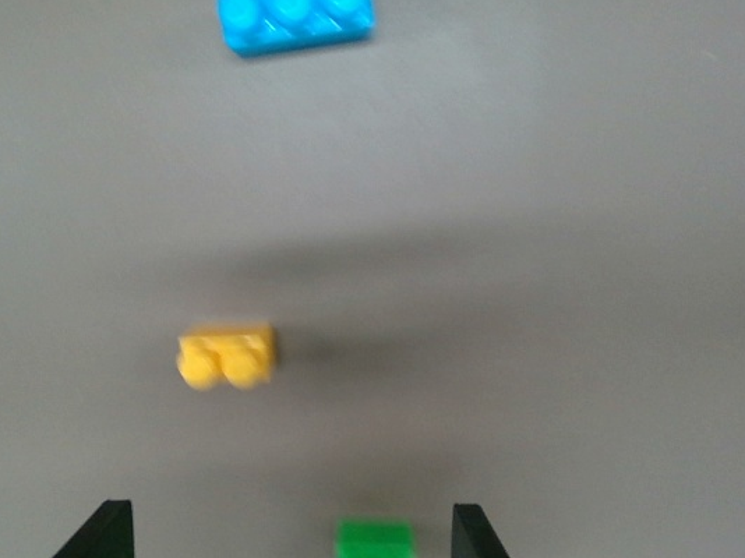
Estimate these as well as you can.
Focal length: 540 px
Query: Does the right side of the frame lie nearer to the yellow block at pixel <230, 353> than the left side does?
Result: no
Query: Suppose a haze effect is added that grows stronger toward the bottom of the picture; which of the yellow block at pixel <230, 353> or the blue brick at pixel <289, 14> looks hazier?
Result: the yellow block
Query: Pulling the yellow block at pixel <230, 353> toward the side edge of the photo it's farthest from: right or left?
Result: right
